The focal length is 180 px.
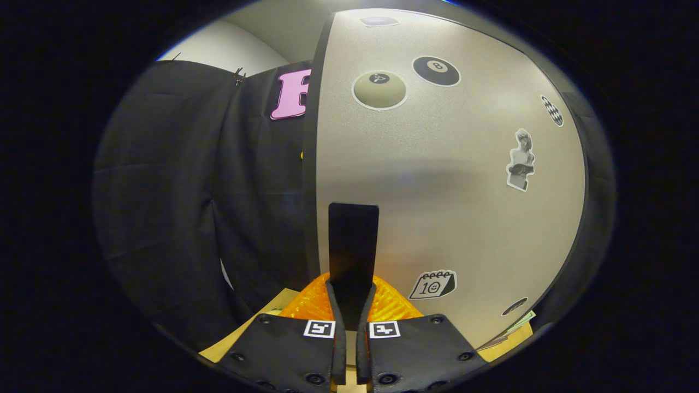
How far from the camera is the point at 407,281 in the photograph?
0.130 meters

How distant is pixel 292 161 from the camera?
28.22 inches

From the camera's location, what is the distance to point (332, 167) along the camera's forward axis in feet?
0.420

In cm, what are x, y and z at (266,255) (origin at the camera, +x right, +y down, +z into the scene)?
(-43.2, 32.5, 78.3)

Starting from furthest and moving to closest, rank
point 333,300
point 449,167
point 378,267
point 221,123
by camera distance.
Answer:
point 221,123 > point 378,267 > point 449,167 > point 333,300

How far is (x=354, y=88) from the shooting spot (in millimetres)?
115

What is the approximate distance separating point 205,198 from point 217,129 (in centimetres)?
45.1

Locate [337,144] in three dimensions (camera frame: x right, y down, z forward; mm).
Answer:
(-10, -48, 125)

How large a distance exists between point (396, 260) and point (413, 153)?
0.094 m

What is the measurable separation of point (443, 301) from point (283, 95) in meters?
1.044

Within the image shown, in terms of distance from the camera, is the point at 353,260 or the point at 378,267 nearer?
the point at 353,260

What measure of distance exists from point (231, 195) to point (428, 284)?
91.1 centimetres

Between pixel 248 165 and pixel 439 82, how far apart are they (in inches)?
33.70

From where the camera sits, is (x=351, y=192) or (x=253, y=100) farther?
(x=253, y=100)

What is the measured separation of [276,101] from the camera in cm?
71.6

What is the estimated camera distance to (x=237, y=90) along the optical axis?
72.3cm

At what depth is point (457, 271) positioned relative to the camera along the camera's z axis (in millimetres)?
118

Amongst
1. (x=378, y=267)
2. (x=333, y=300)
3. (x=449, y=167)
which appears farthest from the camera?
(x=378, y=267)

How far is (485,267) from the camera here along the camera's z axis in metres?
0.110

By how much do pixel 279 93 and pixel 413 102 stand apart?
3.091 feet

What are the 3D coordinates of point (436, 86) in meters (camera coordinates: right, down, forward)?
(0.070, -0.105, 0.098)

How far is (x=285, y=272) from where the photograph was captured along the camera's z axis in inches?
31.64
